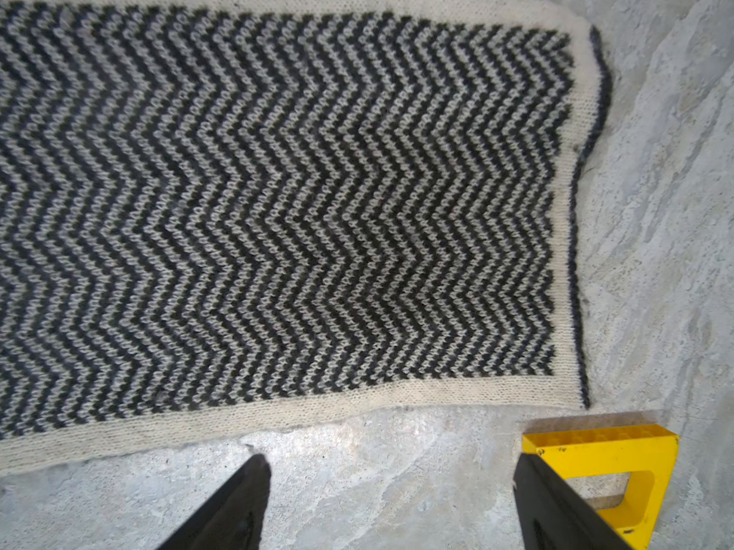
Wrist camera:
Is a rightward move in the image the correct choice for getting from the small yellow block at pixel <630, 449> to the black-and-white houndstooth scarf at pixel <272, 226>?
no
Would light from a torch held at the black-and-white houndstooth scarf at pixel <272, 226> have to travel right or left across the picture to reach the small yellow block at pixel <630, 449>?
right
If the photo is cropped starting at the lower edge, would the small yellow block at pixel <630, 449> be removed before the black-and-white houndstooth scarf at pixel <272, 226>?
yes
